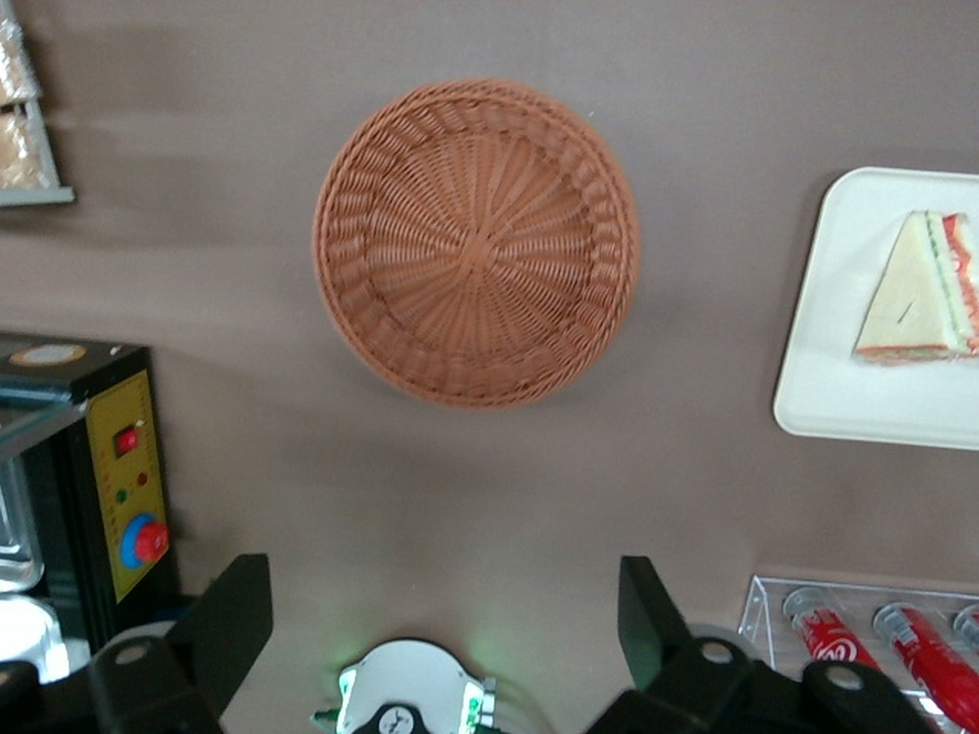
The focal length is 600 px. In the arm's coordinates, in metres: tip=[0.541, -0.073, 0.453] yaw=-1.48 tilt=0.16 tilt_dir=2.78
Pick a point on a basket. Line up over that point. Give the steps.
Basket: at (478, 228)
Going straight down, the gripper lands at: (509, 292)
Offset right in the image ~ -0.030 m
Offset up in the image ~ 0.062 m
Image right, in the arm's axes = (cos(yaw), sin(yaw)) = (cos(-1.48), sin(-1.48)) = (0.091, -0.996)
Image up, in the arm's axes = (-sin(yaw), cos(yaw)) = (0.996, 0.091)
Move = offset right * image right + offset up * image up = -0.030 * (0.091, -0.996) + 0.062 * (0.996, 0.091) = (0.059, 0.036) m
New position = tip + move = (0.541, -0.073) + (0.059, 0.036) = (0.600, -0.037) m
Length of the move = sqrt(0.059**2 + 0.036**2) = 0.069 m
Lined up already (within 0.02 m)? 0.069 >= 0.02, so no
